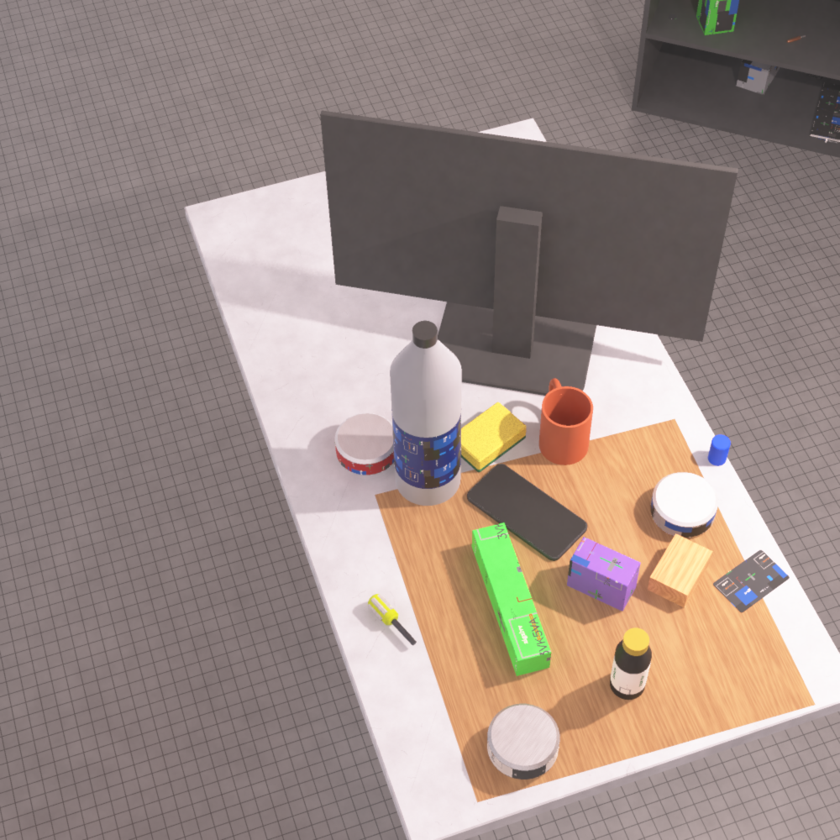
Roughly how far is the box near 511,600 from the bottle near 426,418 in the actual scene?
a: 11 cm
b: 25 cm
b
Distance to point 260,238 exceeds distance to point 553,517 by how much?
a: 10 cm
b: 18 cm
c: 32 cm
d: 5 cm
c
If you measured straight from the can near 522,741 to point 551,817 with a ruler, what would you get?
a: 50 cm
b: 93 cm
b
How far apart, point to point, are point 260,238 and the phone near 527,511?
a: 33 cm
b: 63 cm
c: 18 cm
b
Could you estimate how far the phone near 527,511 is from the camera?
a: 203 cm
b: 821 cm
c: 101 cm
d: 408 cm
a
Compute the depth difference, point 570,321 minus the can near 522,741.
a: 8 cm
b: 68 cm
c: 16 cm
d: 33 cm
d
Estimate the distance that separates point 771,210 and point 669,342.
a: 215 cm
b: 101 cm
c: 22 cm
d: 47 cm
d
